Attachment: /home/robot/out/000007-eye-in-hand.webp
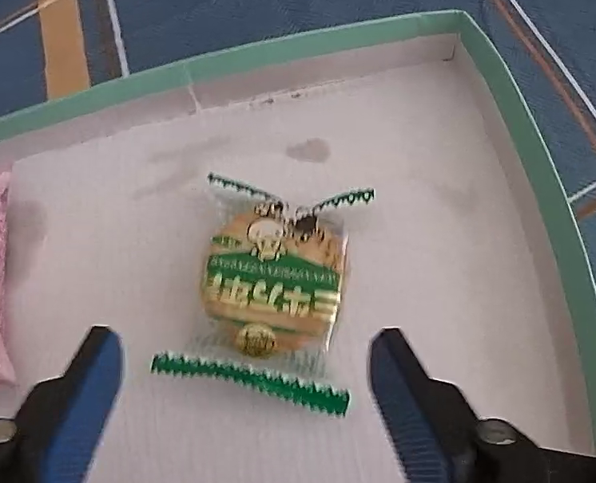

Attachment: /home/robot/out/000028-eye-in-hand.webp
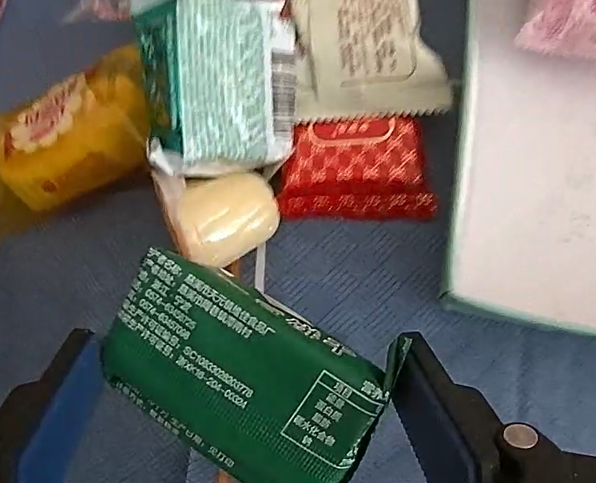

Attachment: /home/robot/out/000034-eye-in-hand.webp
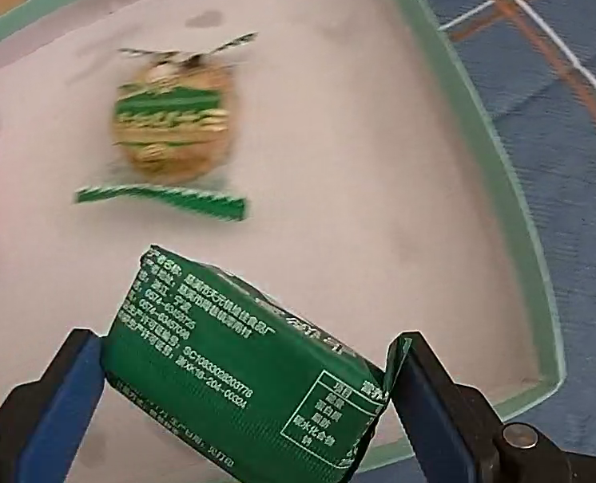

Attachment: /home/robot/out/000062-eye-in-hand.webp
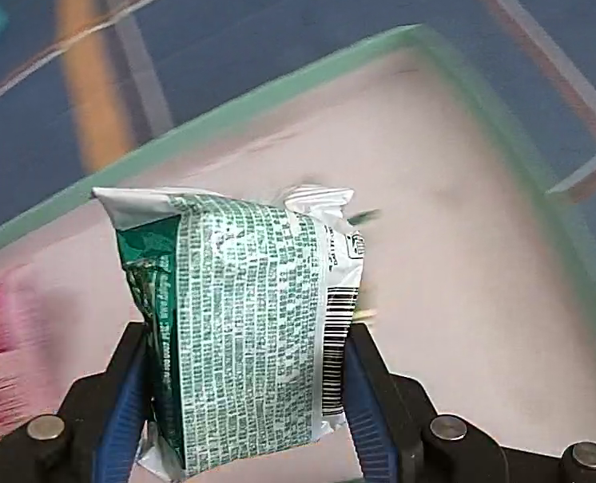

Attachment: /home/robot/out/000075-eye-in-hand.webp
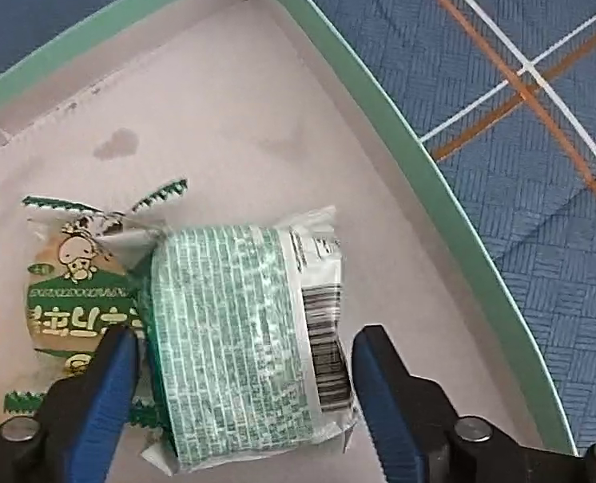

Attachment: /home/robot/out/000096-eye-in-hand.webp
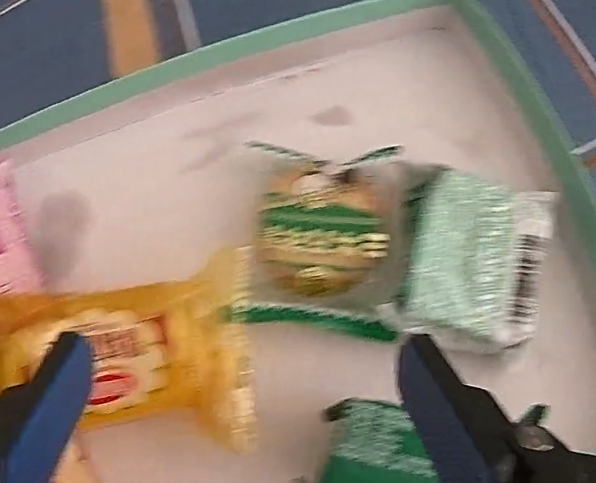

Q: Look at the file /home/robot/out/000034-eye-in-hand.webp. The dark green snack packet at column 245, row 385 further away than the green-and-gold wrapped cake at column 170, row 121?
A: No
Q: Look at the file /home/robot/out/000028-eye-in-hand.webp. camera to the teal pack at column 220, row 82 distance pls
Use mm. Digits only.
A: 152
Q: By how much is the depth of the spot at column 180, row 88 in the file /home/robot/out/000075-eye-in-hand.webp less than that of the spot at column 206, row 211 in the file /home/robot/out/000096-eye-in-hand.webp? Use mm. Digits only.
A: 38
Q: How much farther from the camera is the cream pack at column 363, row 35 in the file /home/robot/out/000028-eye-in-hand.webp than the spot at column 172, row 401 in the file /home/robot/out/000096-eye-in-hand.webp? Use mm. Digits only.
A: 25
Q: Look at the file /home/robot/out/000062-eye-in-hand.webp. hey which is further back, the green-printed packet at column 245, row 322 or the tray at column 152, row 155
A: tray
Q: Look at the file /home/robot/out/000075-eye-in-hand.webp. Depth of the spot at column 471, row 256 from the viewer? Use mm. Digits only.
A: 128
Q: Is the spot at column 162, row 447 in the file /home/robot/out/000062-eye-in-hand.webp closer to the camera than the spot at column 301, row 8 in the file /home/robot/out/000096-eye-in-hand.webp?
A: Yes
